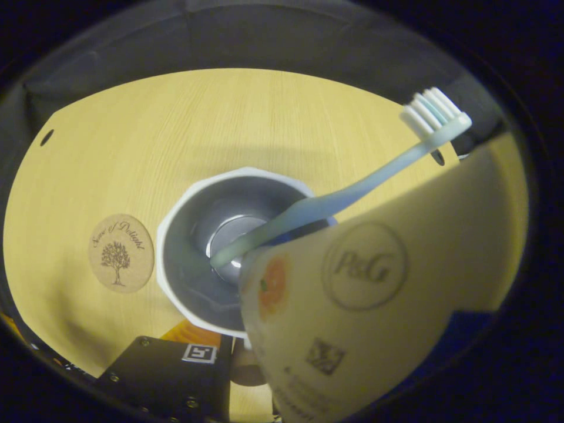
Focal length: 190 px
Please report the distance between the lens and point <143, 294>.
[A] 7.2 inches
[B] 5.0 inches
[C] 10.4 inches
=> B
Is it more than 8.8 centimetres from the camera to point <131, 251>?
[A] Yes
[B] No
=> A
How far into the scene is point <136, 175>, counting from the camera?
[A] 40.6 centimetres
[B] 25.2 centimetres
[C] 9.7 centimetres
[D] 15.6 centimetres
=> D
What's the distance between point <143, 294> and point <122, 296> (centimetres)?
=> 3.0 centimetres
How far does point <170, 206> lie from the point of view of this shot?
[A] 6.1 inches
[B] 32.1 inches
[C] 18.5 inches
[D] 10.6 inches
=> A
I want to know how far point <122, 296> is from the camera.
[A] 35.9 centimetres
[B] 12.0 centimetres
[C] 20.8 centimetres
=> B
